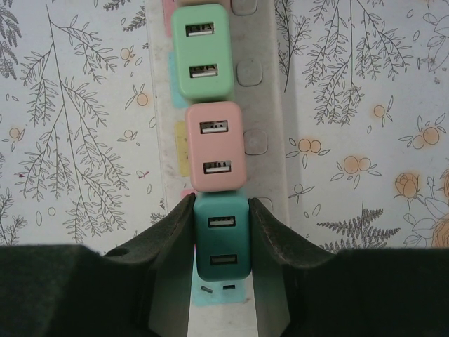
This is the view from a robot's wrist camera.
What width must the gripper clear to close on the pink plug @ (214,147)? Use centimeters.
2.4 cm
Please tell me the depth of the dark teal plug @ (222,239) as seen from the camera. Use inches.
4.8 in
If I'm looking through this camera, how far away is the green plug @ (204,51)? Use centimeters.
12.0 cm
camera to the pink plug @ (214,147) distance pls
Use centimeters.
12.2 cm
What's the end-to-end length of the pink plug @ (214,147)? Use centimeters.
3.9 cm
